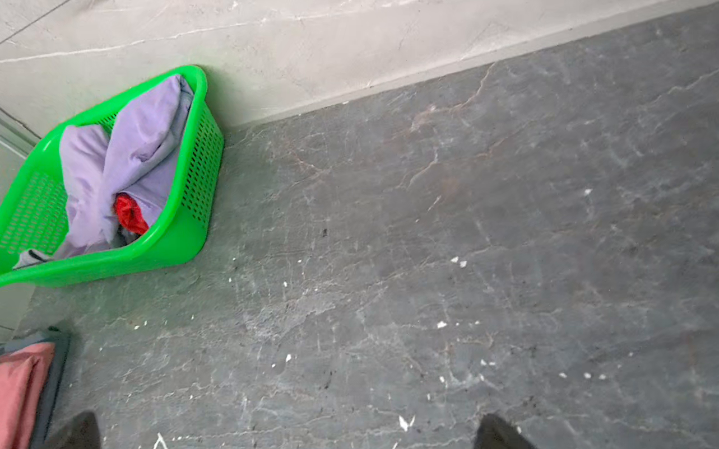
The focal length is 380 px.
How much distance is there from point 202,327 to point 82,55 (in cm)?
38.7

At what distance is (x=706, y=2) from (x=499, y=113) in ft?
0.587

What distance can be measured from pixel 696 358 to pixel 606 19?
0.963ft

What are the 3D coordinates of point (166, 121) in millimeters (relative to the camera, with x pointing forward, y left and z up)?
(401, 223, 112)

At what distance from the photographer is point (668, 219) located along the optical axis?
31.1 centimetres

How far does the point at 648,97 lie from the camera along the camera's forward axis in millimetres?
358

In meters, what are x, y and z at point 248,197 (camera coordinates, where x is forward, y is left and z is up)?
(0.454, 0.141, 0.031)

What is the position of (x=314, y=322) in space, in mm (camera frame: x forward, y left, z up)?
(353, 45, -86)

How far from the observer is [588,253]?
12.42 inches

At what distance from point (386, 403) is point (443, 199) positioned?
0.175 m

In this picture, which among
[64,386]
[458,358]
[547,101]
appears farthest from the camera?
[64,386]

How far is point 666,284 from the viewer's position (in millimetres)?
294

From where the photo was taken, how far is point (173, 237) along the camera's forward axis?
1.246 feet

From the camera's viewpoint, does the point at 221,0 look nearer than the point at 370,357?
No

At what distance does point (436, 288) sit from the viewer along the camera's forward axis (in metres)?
0.335

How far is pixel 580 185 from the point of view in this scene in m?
0.341

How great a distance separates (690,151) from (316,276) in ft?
0.995

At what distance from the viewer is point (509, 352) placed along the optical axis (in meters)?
0.299

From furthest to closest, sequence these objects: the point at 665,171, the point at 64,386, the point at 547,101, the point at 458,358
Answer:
the point at 64,386 > the point at 547,101 > the point at 665,171 > the point at 458,358

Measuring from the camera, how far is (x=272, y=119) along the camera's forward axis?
50.5cm

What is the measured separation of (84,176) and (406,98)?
44.2 cm

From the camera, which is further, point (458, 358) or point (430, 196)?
point (430, 196)

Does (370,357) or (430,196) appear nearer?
(370,357)
